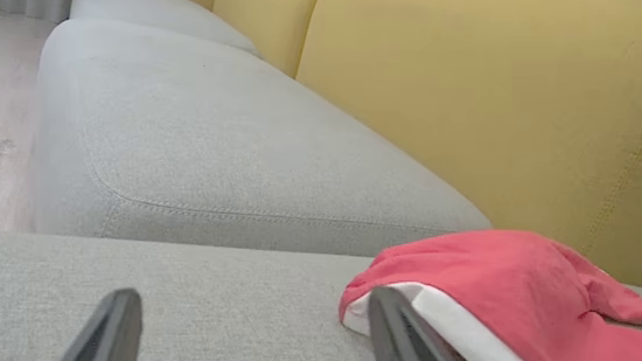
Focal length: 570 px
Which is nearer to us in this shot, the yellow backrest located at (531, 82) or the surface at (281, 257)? The surface at (281, 257)
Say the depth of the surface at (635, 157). ~71.9 cm
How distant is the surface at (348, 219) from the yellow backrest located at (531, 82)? ~37.9 cm
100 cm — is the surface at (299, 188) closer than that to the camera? Yes
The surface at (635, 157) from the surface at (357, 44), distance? ~76.3 cm
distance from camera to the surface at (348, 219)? ~65.4 cm
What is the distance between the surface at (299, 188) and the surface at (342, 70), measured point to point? ~80.7 cm
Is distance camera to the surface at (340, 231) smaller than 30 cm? No
